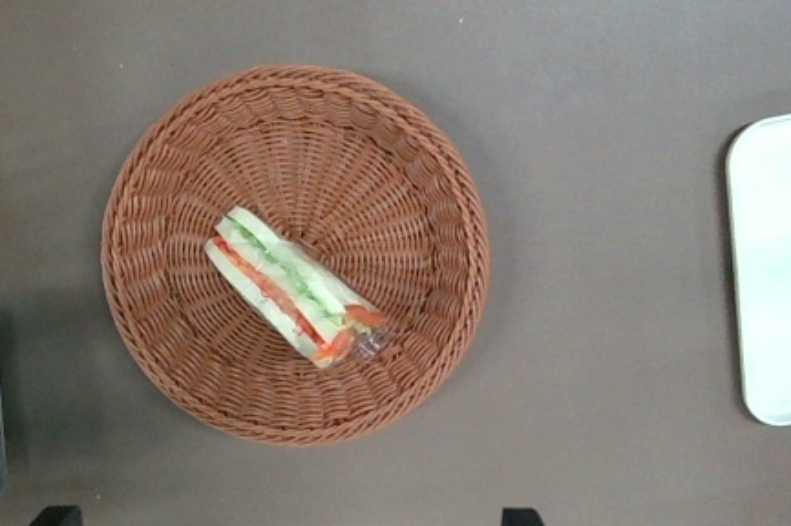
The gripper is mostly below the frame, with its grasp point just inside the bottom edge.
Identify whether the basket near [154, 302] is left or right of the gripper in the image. left
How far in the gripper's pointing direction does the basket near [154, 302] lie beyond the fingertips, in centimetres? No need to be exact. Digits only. 41
